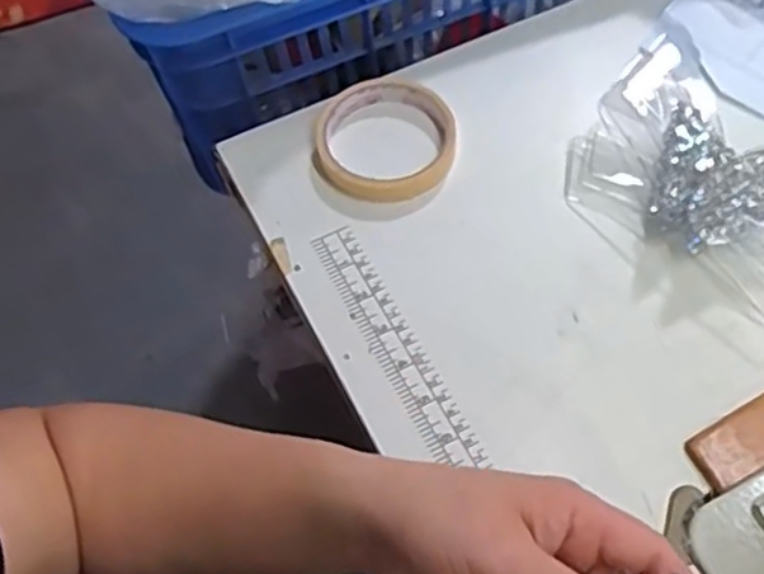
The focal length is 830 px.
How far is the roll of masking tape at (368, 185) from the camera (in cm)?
54.0
